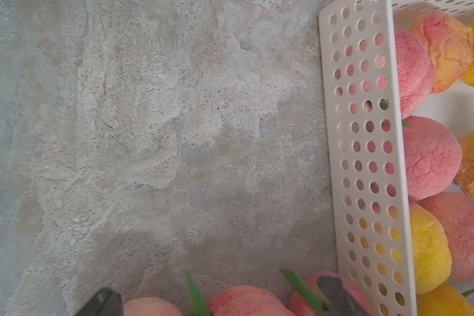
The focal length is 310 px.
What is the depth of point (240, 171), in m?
0.251
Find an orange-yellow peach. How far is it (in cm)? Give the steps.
Location: (447, 37)
Edge pixels: (433, 11), (458, 77)
Size in pixels = sqrt((458 - 433)^2 + (77 - 11)^2) = 71 px
Physical size ≈ 6.1 cm
Distance from the camera = focal length * physical size / size in pixels = 310 * 6.1 / 71 = 26.6 cm
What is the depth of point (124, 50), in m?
0.223
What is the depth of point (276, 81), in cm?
26.8
